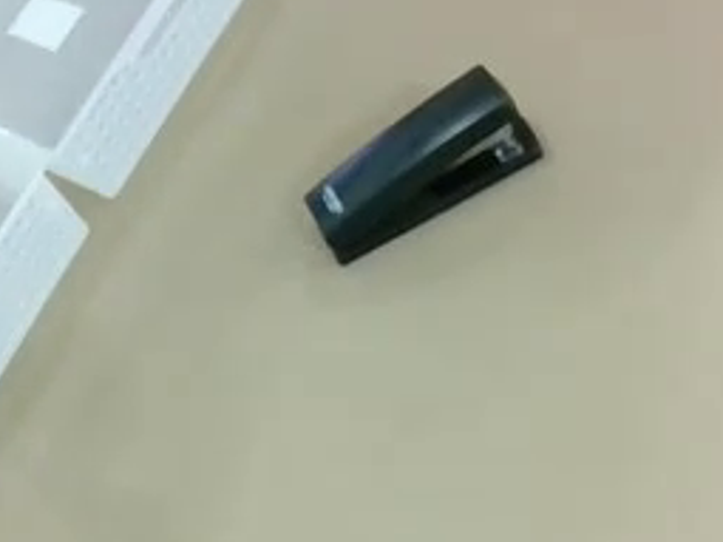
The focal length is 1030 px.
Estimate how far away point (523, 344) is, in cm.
47.4
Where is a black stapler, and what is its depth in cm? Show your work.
Location: (460, 143)
Edge pixels: (321, 228), (514, 108)
Apparent size = sqrt((514 - 321)^2 + (228 - 108)^2) = 227 px
Physical size ≈ 11.0 cm
Distance = focal length * physical size / apparent size = 1030 * 11.0 / 227 = 49.9 cm
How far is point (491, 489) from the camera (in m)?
0.46
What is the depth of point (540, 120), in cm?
50.8
